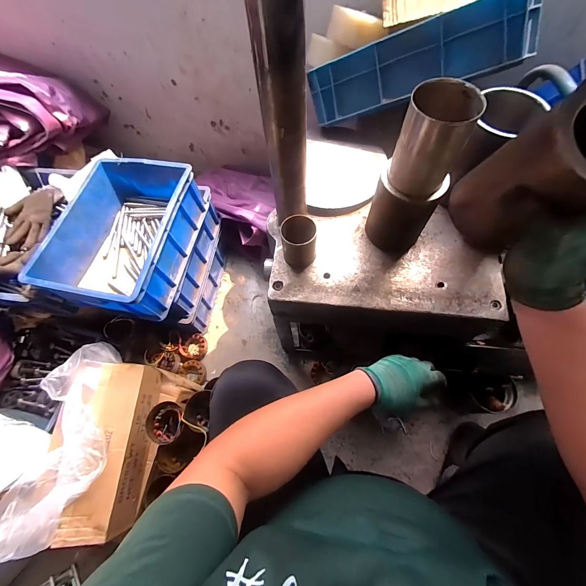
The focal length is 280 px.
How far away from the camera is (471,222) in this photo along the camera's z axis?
0.32 m

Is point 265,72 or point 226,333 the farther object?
point 226,333

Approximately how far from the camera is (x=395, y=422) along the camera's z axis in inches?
32.20

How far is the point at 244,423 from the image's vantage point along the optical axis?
1.353ft

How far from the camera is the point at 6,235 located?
0.77 m

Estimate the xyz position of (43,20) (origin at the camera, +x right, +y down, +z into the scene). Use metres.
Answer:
(-0.714, -0.778, 0.807)

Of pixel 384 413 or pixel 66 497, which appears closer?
pixel 66 497

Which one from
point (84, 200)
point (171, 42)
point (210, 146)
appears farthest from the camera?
point (210, 146)

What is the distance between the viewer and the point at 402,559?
27.1cm

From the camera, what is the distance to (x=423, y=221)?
0.56m

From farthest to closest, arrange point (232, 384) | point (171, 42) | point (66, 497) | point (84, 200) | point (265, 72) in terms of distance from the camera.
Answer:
1. point (171, 42)
2. point (84, 200)
3. point (66, 497)
4. point (232, 384)
5. point (265, 72)

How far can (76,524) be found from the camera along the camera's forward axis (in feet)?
1.96

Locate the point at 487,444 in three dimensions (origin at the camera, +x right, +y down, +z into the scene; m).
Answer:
(0.309, 0.240, 0.448)

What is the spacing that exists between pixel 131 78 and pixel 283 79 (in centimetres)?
89.5

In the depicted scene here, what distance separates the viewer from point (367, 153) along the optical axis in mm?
685

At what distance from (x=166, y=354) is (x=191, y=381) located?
12.9 centimetres

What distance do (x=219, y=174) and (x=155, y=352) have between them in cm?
72.4

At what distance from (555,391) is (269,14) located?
505 mm

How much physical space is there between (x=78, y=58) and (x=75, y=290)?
0.79 metres

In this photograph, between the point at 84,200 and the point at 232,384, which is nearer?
the point at 232,384

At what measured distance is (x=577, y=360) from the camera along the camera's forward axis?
0.29m

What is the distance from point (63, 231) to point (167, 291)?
11.57 inches

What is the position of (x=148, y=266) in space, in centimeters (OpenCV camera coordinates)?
(-32.2, -5.8, 63.0)
